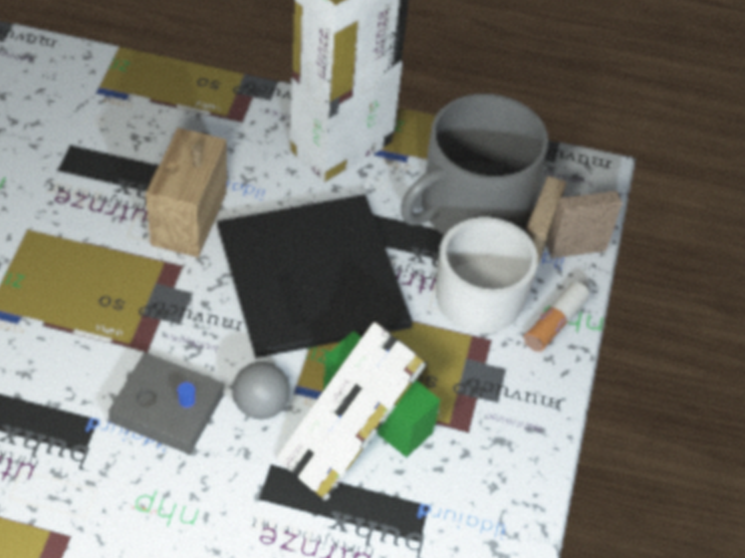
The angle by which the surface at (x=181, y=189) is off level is 1 deg.
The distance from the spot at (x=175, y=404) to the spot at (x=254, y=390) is 2.4 inches.
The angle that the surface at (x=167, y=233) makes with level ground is 90 deg.
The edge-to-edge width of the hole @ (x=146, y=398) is 0.6 inches.
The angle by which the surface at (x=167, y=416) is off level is 0 deg.
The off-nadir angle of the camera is 38 deg.
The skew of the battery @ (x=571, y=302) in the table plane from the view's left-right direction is 53 deg.
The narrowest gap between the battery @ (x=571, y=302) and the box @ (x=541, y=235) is 1.3 inches.
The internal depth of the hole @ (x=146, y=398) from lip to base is 0.2 inches.
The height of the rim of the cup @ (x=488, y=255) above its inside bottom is 1.9 inches.
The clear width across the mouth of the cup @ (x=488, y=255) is 2.5 inches.
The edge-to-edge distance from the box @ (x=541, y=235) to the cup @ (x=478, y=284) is 0.6 inches.
